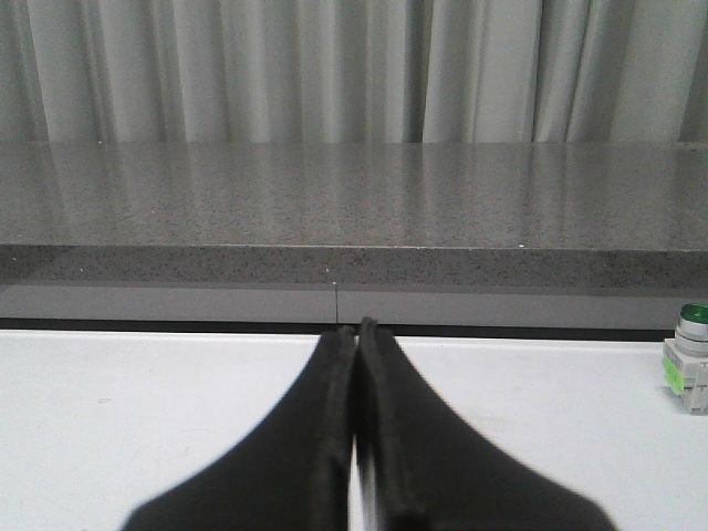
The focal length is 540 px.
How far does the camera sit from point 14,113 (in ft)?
3.83

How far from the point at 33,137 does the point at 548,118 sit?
3.572 feet

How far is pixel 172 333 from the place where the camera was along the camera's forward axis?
1.854 feet

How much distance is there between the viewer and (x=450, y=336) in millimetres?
549

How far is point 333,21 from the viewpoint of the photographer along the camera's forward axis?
103.5 centimetres

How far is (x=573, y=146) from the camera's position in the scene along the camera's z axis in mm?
992

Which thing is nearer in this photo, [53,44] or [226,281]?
[226,281]

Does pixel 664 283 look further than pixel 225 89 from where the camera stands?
No

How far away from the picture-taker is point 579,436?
0.40 metres

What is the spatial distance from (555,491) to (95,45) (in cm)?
127.9

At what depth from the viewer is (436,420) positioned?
0.08m

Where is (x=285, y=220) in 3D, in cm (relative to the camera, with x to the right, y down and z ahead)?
(-7.8, -2.3, 61.0)

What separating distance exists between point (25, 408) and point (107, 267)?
0.493ft

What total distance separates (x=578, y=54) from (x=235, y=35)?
2.173 ft

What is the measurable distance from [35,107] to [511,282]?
3.645ft

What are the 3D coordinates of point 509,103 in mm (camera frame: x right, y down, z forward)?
(298, -266, 1053)

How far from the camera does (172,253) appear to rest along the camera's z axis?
0.54 meters

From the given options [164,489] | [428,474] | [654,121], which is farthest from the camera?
[654,121]

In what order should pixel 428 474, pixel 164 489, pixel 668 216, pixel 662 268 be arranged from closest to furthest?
pixel 428 474, pixel 164 489, pixel 662 268, pixel 668 216

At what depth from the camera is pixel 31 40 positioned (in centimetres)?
111.7

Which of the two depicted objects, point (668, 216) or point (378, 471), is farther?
point (668, 216)

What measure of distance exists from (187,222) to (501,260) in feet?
1.12

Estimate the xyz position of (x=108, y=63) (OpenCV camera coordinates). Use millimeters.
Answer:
(-502, -362, 1115)
